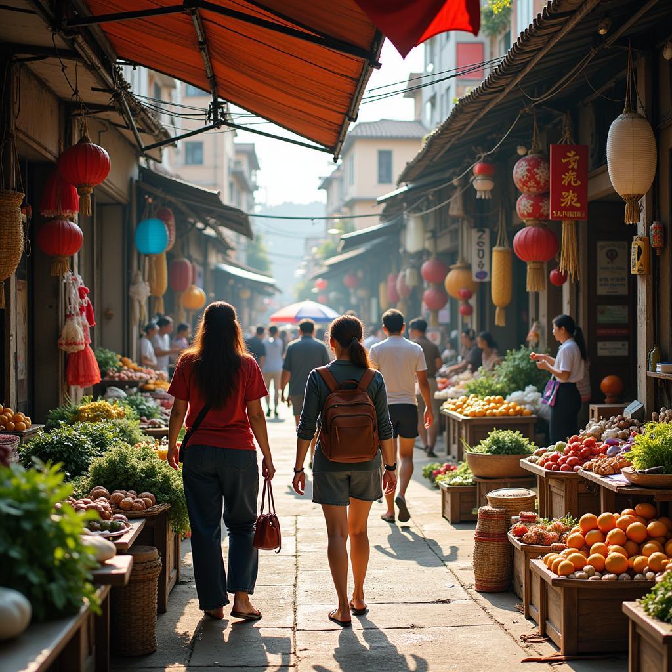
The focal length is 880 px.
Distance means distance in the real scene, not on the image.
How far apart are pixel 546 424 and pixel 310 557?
16.3 feet

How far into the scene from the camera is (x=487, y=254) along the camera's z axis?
15539 mm

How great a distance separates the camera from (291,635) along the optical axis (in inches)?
221

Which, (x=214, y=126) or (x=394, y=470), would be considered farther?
(x=214, y=126)

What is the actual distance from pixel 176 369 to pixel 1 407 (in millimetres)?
2668

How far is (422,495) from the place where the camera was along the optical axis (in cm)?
1057

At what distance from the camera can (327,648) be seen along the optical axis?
537 centimetres

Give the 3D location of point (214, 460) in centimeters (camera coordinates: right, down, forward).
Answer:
(-79, 81, 571)

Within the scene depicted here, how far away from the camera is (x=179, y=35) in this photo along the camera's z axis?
7613mm

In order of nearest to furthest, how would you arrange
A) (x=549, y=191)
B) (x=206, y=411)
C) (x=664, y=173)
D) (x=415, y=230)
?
(x=206, y=411) → (x=664, y=173) → (x=549, y=191) → (x=415, y=230)

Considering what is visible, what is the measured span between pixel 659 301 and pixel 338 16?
4050mm

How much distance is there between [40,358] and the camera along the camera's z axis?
9953mm

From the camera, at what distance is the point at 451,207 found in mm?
15781

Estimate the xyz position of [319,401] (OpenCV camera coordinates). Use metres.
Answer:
(-0.11, 0.44, 5.95)

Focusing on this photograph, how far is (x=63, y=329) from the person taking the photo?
9.86m

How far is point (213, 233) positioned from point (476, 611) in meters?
25.2

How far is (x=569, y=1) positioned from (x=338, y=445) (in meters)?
4.02

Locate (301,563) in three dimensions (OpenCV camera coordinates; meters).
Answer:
(-0.29, 1.95, 7.50)

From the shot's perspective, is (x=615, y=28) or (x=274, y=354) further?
(x=274, y=354)

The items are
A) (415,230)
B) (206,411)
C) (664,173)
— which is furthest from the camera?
(415,230)

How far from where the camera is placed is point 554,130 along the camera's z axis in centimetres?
1203

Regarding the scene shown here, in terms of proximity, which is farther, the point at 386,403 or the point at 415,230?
the point at 415,230

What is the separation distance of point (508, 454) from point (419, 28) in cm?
520
